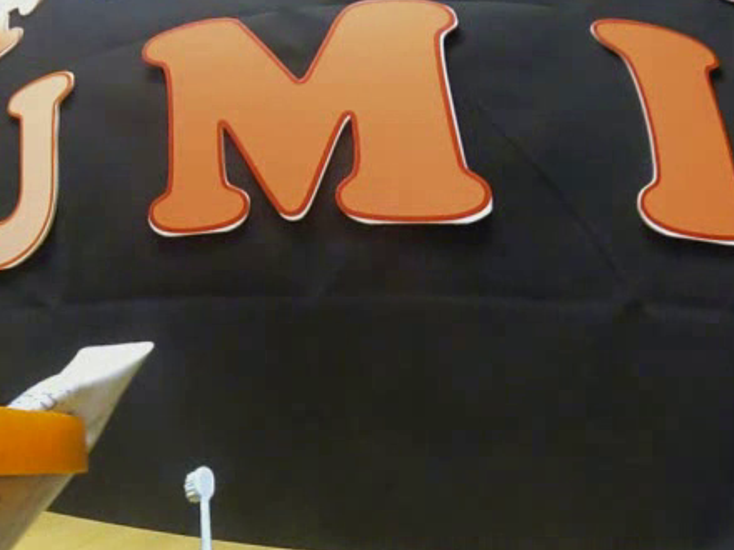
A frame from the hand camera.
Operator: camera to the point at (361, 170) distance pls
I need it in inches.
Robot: 20.2 in
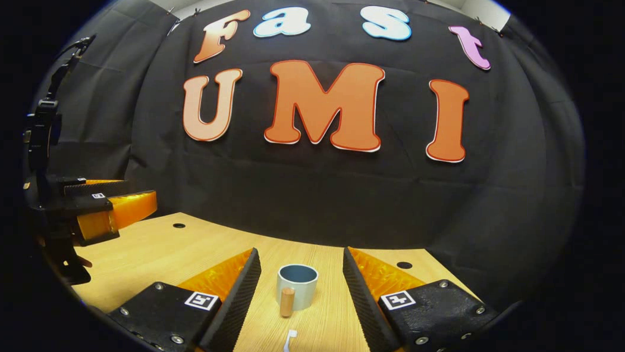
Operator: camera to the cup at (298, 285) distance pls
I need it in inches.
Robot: 10.8 in
